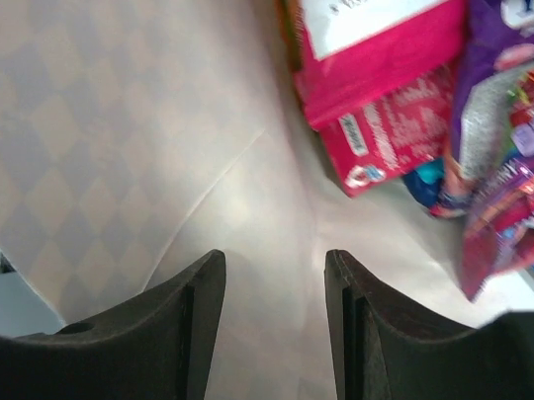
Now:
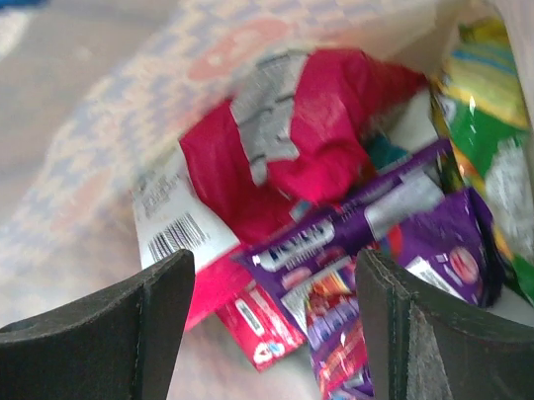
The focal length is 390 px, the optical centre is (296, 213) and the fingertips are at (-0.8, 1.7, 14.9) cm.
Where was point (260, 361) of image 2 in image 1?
[353, 186]
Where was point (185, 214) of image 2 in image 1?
out of view
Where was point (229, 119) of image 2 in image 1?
out of view
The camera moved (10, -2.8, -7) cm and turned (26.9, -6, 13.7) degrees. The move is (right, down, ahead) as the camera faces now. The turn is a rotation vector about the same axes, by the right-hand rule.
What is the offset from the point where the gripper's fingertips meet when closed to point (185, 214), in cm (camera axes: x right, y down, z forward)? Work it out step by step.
Same point in image 1: out of view, so can't triangulate
Estimated depth ≈ 22.5 cm
Right of the camera = (x - centre x) · depth / focal length = (185 - 296) · 22.5 / 390 = -6.4 cm
Down from the camera = (y - centre y) · depth / focal length = (214 - 213) · 22.5 / 390 = 0.1 cm
From the fingertips = (right, down, depth) - fingertips = (-6.4, 0.1, 22.5) - (-0.8, 1.7, 14.9) = (-5.6, -1.6, 7.6) cm
Is that point where the fingertips would close? no
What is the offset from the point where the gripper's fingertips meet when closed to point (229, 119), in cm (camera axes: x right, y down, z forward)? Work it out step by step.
Same point in image 1: out of view, so can't triangulate
Estimated depth ≈ 23.6 cm
Right of the camera = (x - centre x) · depth / focal length = (229 - 296) · 23.6 / 390 = -4.1 cm
Down from the camera = (y - centre y) · depth / focal length = (119 - 213) · 23.6 / 390 = -5.7 cm
From the fingertips = (right, down, depth) - fingertips = (-4.1, -5.7, 23.6) - (-0.8, 1.7, 14.9) = (-3.3, -7.4, 8.7) cm
Is that point where the fingertips would close? no
